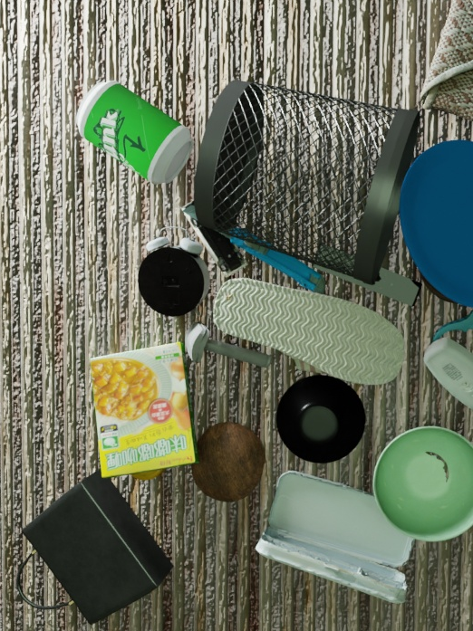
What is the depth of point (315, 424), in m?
1.102
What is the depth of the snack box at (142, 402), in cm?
114.0
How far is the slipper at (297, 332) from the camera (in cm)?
112.3
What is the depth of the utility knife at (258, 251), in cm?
111.9
